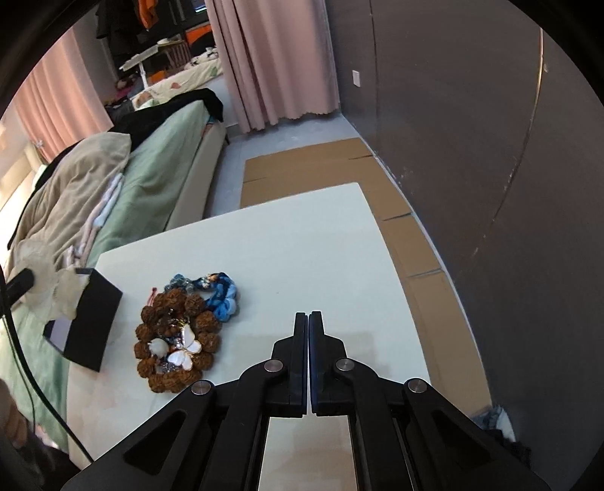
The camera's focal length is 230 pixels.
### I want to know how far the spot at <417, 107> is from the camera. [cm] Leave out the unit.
54.8

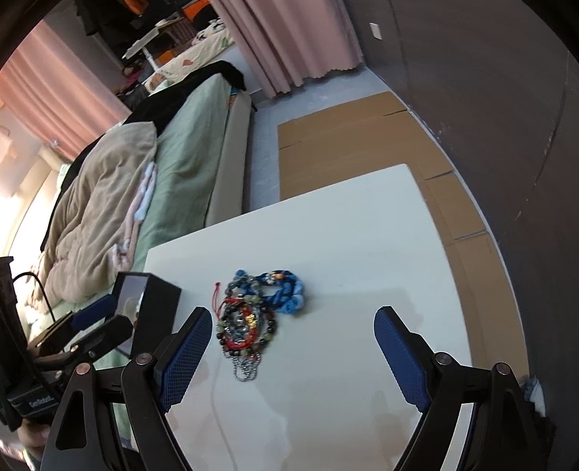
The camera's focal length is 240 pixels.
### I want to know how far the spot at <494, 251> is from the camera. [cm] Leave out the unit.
49.9

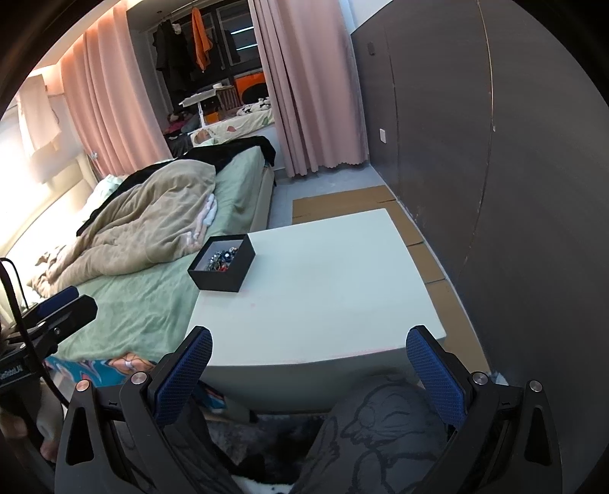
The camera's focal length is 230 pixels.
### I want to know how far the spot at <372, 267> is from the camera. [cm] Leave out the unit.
42.3

